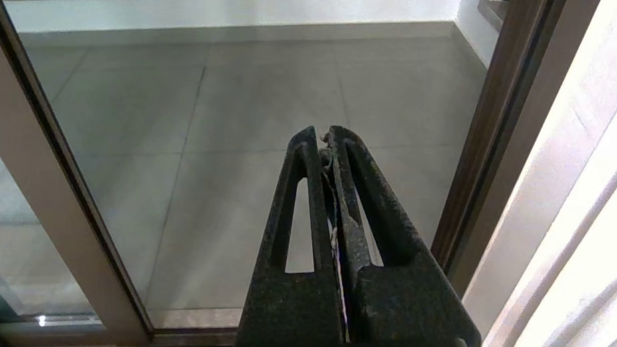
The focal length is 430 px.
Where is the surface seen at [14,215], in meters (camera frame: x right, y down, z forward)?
(-0.498, 0.071, 0.701)

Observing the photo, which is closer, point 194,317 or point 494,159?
point 494,159

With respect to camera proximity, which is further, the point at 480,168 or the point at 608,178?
the point at 480,168

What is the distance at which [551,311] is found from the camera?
1.875 feet

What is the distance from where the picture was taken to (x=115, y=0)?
6.714 ft

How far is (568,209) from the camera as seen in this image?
0.49 meters

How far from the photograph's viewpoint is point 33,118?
0.53 metres

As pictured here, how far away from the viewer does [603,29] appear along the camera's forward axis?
0.39 metres

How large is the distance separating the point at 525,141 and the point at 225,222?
3.010 ft

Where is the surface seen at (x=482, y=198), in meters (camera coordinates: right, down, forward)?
(0.255, 0.036, 0.645)

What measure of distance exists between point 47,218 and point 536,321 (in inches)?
29.22

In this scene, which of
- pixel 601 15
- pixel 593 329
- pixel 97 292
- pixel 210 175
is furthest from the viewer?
pixel 210 175

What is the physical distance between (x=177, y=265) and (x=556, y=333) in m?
0.89

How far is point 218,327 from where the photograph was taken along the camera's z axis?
999 millimetres

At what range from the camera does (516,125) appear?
0.53 metres

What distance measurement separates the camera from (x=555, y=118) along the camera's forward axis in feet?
1.56

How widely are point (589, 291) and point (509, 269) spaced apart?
0.13 metres

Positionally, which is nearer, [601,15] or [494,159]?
[601,15]

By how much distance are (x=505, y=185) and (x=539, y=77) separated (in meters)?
0.16

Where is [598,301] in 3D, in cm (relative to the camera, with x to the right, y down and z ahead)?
(32.1, 14.1, 49.2)

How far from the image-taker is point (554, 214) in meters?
0.51

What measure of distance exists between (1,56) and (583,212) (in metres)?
0.68

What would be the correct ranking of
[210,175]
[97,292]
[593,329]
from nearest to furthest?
[593,329], [97,292], [210,175]
